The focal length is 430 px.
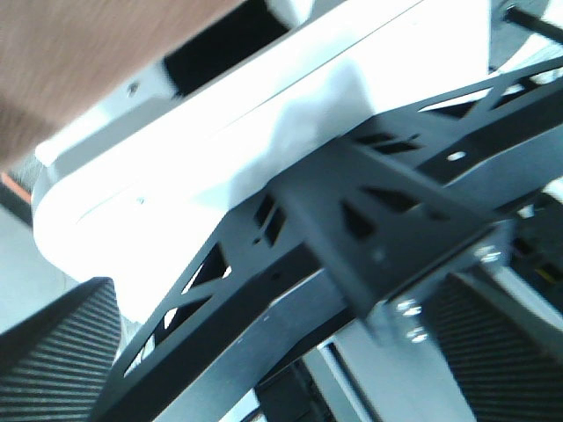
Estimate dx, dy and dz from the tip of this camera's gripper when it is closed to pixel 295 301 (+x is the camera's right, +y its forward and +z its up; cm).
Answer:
(1.1, 18.8, -4.6)

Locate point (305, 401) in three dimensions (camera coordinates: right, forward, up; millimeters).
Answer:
(23, 383, -183)

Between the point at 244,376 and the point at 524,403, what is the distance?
265mm

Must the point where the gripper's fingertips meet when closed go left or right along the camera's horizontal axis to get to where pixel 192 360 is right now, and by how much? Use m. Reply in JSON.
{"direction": "left", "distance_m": 0.057}

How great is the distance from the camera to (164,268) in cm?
46.2

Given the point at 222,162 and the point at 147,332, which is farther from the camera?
the point at 222,162

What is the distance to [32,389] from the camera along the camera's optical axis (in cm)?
8.0

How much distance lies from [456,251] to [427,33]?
24.5 centimetres

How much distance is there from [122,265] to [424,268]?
0.317m

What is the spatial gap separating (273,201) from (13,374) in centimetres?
33.5

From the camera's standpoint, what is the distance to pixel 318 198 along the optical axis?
13.60 inches

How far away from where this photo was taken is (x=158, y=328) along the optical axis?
332mm

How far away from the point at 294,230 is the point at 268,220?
0.048 m

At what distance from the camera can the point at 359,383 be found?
337mm

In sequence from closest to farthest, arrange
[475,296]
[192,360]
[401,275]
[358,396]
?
1. [475,296]
2. [401,275]
3. [192,360]
4. [358,396]

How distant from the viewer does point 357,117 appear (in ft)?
1.384

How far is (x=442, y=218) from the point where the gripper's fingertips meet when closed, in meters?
0.154

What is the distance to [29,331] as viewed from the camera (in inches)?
3.40

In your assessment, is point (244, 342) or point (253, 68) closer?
point (244, 342)

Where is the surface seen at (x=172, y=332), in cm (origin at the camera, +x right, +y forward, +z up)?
(-7.5, 30.5, -9.9)

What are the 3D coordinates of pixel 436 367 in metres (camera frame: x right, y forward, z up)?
(0.114, 0.319, -0.128)

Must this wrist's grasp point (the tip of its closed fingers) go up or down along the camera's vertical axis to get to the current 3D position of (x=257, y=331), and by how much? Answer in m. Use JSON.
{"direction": "down", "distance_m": 0.065}

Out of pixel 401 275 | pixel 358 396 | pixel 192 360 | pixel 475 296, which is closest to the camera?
pixel 475 296

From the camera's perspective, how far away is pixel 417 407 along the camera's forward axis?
0.312 m

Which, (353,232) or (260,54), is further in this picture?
(260,54)

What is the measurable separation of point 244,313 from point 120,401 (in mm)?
91

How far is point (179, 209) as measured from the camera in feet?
1.382
